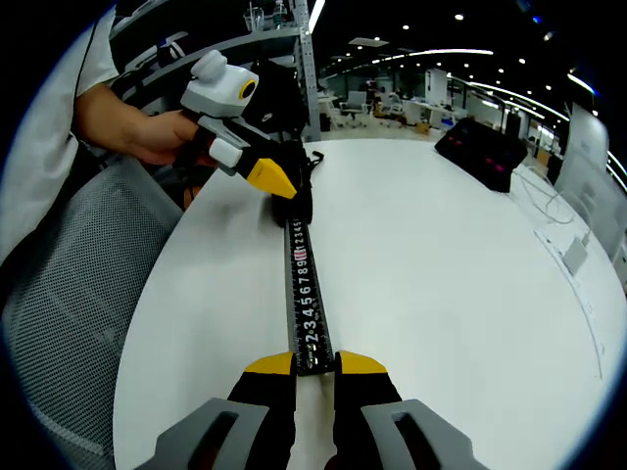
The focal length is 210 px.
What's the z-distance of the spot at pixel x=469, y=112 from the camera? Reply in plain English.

The distance between the lens and the spot at pixel x=469, y=112 is 320.9 centimetres.

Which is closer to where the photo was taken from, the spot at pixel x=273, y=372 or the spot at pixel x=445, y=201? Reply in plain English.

Looking at the spot at pixel x=273, y=372 and the spot at pixel x=445, y=201, what sits nearer the lens is the spot at pixel x=273, y=372.

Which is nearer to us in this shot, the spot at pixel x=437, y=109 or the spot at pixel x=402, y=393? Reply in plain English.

Out of the spot at pixel x=437, y=109 and the spot at pixel x=402, y=393, closest to the camera is the spot at pixel x=402, y=393.

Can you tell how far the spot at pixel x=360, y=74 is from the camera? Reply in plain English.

The range from the camera to the spot at pixel x=360, y=74 is 369.0 centimetres.

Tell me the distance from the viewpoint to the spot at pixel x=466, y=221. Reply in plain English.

The camera sees the spot at pixel x=466, y=221 at a depth of 22.0 centimetres.

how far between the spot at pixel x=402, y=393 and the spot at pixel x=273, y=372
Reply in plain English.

The spot at pixel x=273, y=372 lies at a distance from the spot at pixel x=402, y=393 of about 8.7 centimetres.

